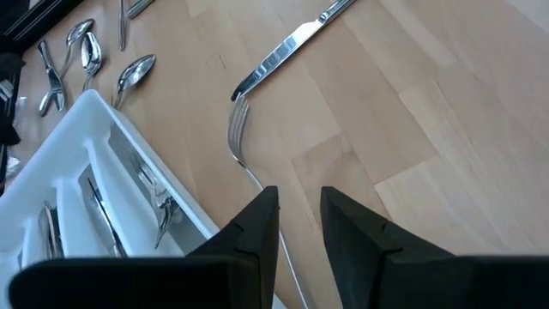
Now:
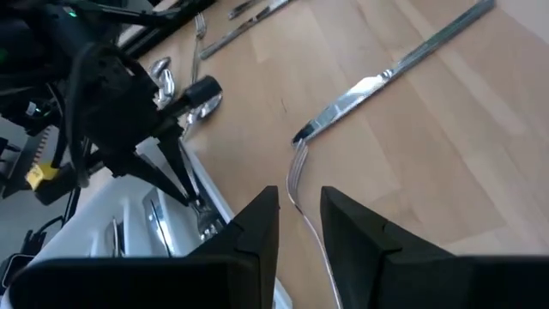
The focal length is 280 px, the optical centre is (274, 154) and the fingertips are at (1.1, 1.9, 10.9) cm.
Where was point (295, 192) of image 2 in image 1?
[238, 148]
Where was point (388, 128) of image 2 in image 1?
[327, 72]
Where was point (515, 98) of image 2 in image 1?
[444, 30]
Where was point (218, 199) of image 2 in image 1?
[156, 168]
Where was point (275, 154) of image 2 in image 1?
[215, 112]
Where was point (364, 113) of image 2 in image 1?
[304, 60]
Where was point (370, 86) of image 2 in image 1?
[308, 31]
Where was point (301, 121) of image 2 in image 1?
[240, 74]
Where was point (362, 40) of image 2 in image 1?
out of view
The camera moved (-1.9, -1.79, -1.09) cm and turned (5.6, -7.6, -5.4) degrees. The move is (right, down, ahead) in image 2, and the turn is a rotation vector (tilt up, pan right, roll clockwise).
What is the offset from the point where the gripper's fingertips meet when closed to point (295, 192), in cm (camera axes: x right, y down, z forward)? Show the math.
Same point in image 1: (238, 148)
Lens distortion: small
Corrected for the turn = (238, 148) rotated by (-5.6, 7.6, 5.4) degrees = (275, 174)
Shift in x = 275 − 295 = -20 px
Pixels from centre = 275 − 274 = 1 px
Depth = (focal length × move right − pixels from centre × move ahead) / shift = (280 × (-1.9) − 1 × (-1.09)) / (-20) = (-532 − (-1.09)) / (-20) = -530.91 / (-20) = 26.5 cm
Right of the camera = (x − centre x) × depth / focal length = (295 − 274) × 26.5 / 280 = 2.0 cm
Down from the camera = (y − centre y) × depth / focal length = (192 − 154) × 26.5 / 280 = 3.6 cm
From the fingertips = (right, down, depth) − fingertips = (2.0, 3.6, 26.5) − (1.1, 1.9, 10.9) = (0.9, 1.7, 15.6) cm
Between the fingers? no
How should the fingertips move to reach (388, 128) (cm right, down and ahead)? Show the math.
Same point in image 1: (327, 72)
Lens distortion: small
Corrected for the turn = (327, 72) rotated by (-5.6, 7.6, 5.4) degrees = (371, 106)
Shift in y = 106 − 128 = -22 px
Pixels from centre = 106 − 154 = -48 px
Depth = (focal length × move down − pixels from centre × move ahead) / shift = (280 × (-1.79) − (-48) × (-1.09)) / (-22) = (-501.2 − 52.32) / (-22) = -553.52 / (-22) = 25.2 cm
Right of the camera = (x − centre x) × depth / focal length = (388 − 274) × 25.2 / 280 = 10.3 cm
Down from the camera = (y − centre y) × depth / focal length = (128 − 154) × 25.2 / 280 = -2.3 cm
From the fingertips = (right, down, depth) − fingertips = (10.3, -2.3, 25.2) − (1.1, 1.9, 10.9) = (9.2, -4.2, 14.3) cm
Between the fingers? no
